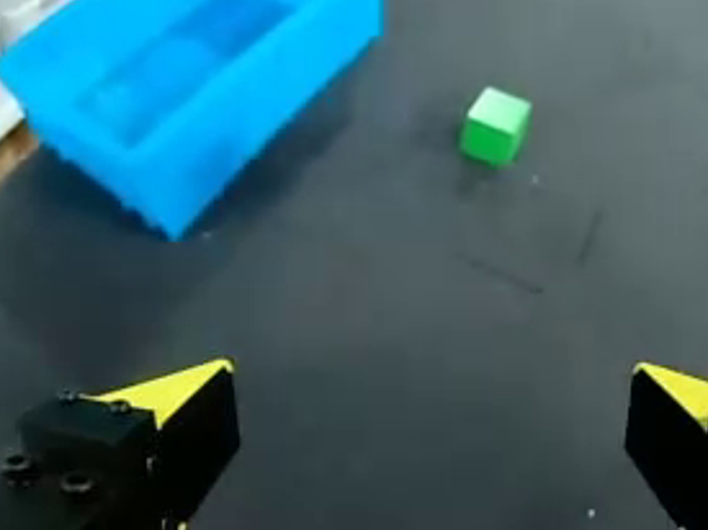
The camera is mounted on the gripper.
Give me the depth of the green cube @ x=493, y=124. Report lengths in cm. Return JSON. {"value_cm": 28.7}
What distance separates the spot at pixel x=351, y=153 from the camera? Report lengths in cm. Return JSON. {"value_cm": 31.8}
Compared with the box @ x=269, y=111, is the spot at pixel x=405, y=3 farther from the camera? Return JSON. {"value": true}
If I'm looking through this camera, how far away is the spot at pixel x=356, y=150? Report lengths in cm. Return JSON. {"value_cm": 31.8}
Depth-wise, the spot at pixel x=364, y=9 or the spot at pixel x=261, y=268: which comes first? Return JSON. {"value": "spot at pixel x=261, y=268"}
Any idea how far the box @ x=269, y=111 is from the spot at pixel x=446, y=32? Report lengths in cm. Return JSON. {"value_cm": 16.4}
For the spot at pixel x=330, y=27 and the spot at pixel x=446, y=32, whose distance to the camera is larger? Return JSON. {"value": "spot at pixel x=446, y=32"}
